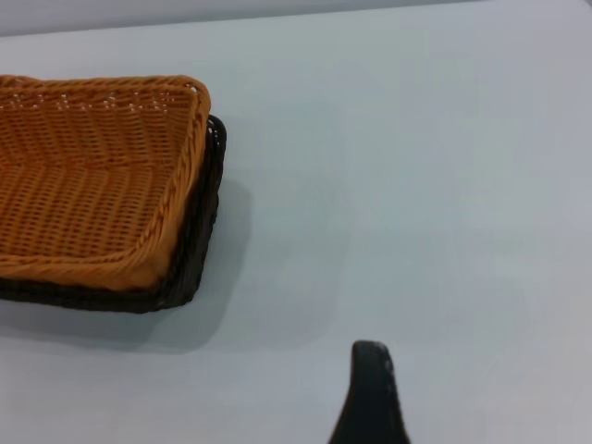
Of the pair the point at (426, 322) and the brown basket at pixel (83, 204), the one farther out is the brown basket at pixel (83, 204).
Along the camera's viewing axis, the black basket at pixel (199, 251) is 477 mm out.
The range from the camera to the point at (446, 293) is 493 mm.
Along the camera's viewing axis, the point at (309, 117) is 613 mm out.
Going straight from the point at (446, 293) to the brown basket at pixel (83, 204) covers 356 mm.
Depth comparison of the point at (548, 257) and the point at (369, 387): the farther is the point at (548, 257).
The point at (46, 407) appears at a camera distance of 484 mm.
The camera is separated from the point at (510, 376) by 451 mm.
